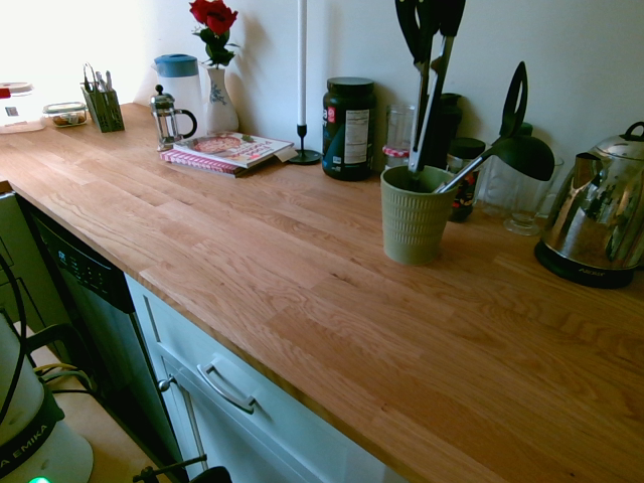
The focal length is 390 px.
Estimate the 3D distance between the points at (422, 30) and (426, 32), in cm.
0.6
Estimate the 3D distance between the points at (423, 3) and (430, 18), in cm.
2.5
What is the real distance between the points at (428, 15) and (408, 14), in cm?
2.8
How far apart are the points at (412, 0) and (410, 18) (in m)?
0.02
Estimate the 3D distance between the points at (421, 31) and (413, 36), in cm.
1.5
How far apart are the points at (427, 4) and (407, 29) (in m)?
0.05
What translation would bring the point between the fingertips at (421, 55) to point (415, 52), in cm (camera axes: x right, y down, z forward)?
-1.1, 0.1, -1.0
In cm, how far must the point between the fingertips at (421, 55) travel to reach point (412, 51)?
1.7
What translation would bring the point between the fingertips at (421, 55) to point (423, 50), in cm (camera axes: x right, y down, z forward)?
-0.2, 0.3, -2.1
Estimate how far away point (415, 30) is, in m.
0.54
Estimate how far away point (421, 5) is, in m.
0.50
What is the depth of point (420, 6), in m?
0.50
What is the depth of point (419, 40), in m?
0.54
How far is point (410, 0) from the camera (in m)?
0.51
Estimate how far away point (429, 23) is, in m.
0.52
